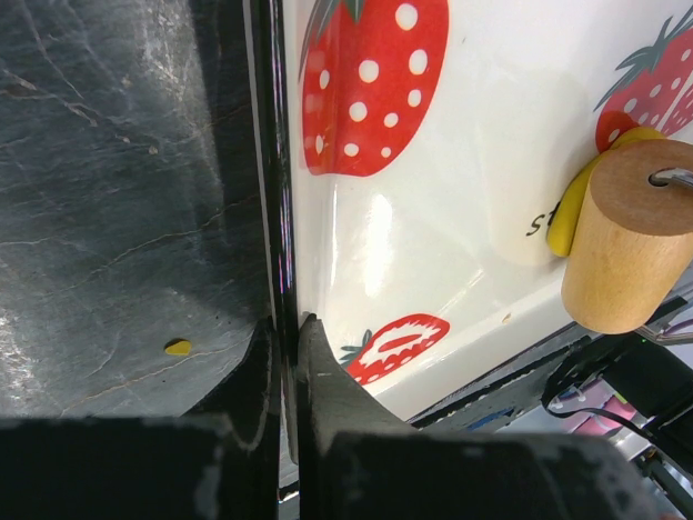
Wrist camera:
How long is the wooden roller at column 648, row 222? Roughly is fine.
85 millimetres
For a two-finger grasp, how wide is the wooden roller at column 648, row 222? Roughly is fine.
44 millimetres
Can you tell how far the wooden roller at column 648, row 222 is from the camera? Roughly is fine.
163 millimetres
